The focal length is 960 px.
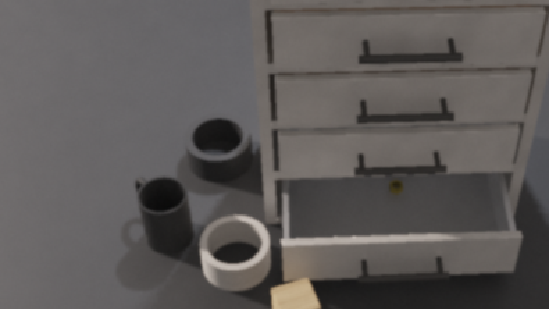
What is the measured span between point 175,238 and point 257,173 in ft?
0.609

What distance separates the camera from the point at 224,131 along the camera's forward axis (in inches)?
59.11

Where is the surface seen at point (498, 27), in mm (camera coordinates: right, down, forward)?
(262, -149, 1117)

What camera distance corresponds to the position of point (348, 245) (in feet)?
4.109

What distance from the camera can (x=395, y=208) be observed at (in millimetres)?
1386

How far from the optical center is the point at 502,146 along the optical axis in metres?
1.267

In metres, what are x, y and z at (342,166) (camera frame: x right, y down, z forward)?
(0.091, 0.016, 1.292)

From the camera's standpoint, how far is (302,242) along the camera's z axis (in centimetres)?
125.4

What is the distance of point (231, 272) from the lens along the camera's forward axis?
1290 millimetres

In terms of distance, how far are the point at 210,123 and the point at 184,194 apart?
0.173 meters

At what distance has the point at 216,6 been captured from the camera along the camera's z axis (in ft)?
5.714

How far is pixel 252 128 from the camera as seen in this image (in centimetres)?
153.2

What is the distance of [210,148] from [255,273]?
10.70 inches

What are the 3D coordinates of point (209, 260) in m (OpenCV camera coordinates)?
(-0.087, 0.143, 1.299)

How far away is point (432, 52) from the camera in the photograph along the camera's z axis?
1.145 metres
